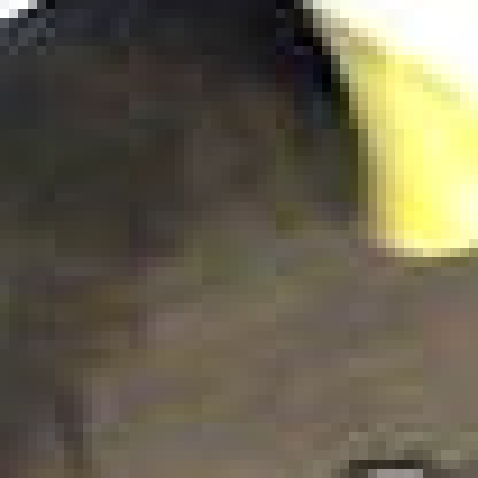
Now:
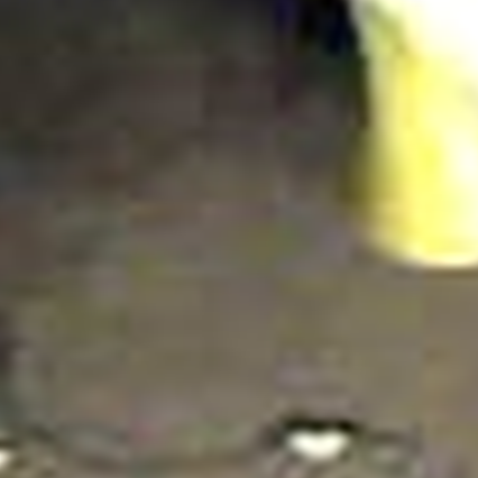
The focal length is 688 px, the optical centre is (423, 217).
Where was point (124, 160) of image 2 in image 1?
[165, 227]
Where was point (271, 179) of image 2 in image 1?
[305, 229]
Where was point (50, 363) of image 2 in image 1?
[120, 431]
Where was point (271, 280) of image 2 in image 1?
[320, 325]
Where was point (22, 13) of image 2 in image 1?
[55, 104]
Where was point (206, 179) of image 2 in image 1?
[244, 235]
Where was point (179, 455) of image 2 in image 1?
out of view
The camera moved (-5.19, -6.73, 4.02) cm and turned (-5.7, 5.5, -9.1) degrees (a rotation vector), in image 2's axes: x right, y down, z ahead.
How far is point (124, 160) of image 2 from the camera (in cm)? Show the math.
Same point in image 1: (165, 227)
Lens distortion: too large to triangulate
Depth ≈ 83.8 cm
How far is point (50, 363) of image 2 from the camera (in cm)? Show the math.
Same point in image 1: (120, 431)
Lens distortion: too large to triangulate
Depth ≈ 93.9 cm
